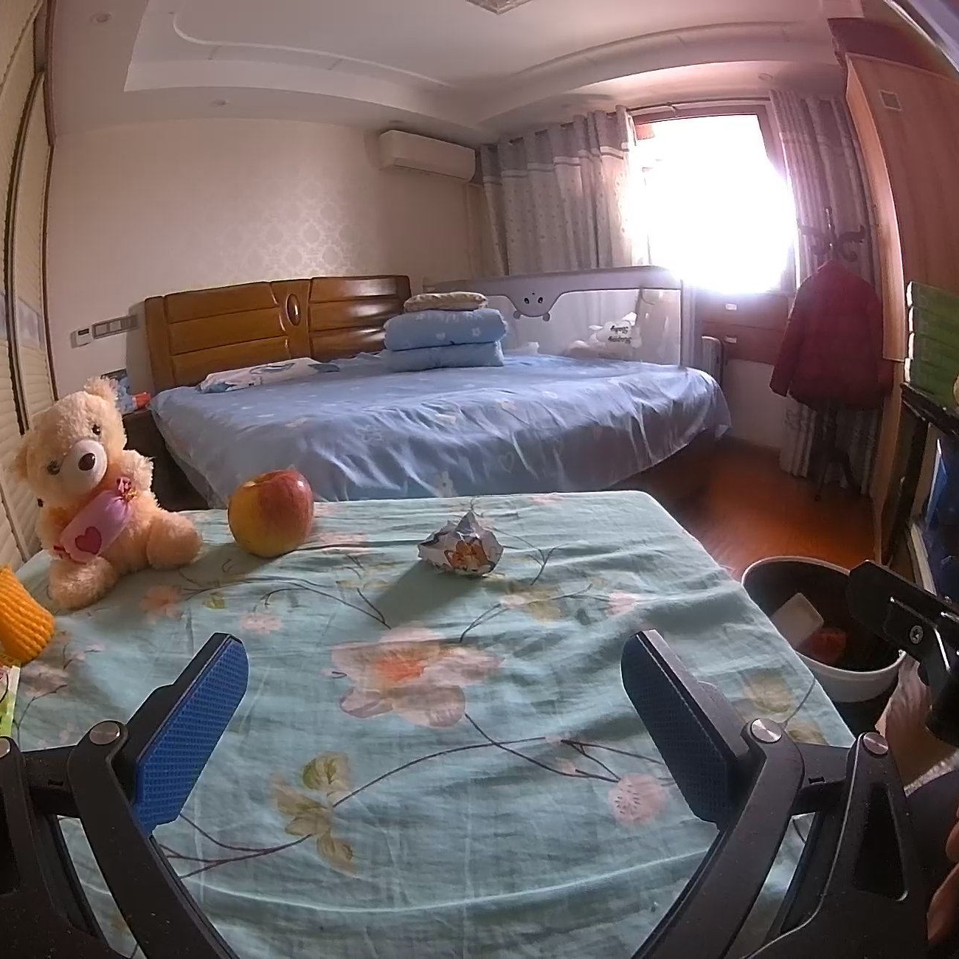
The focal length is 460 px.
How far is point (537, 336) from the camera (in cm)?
228.8
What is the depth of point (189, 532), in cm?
42.5
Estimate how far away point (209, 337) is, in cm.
209.3
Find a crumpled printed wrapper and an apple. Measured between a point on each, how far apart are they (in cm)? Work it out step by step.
Crumpled printed wrapper: pixel (462, 548), depth ≈ 37.6 cm
Apple: pixel (270, 511), depth ≈ 41.3 cm
Offset in the image plane ≈ 18.1 cm
Depth offset = 41.3 − 37.6 = 3.7 cm
Total distance = √(offset in the image plane² + depth offset²) = √(18.1² + 3.7²) = 18.5 cm
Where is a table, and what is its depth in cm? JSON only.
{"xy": [428, 812], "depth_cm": 18.1}
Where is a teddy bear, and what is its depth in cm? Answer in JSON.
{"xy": [93, 502], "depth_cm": 34.7}
